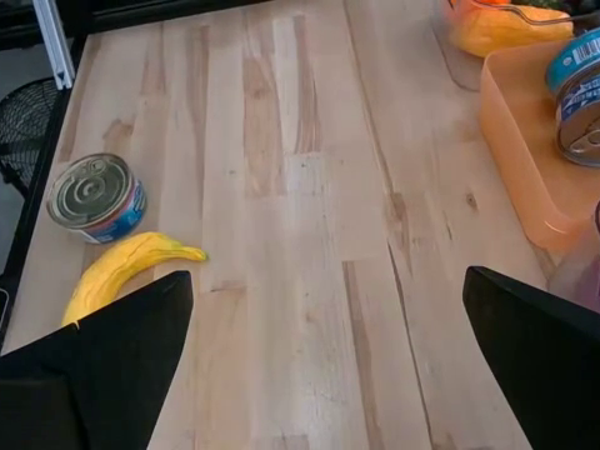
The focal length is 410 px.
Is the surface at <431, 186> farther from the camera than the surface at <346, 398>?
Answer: Yes.
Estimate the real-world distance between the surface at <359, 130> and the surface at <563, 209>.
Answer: Approximately 207 mm.
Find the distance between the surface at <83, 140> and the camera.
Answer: Approximately 485 mm.
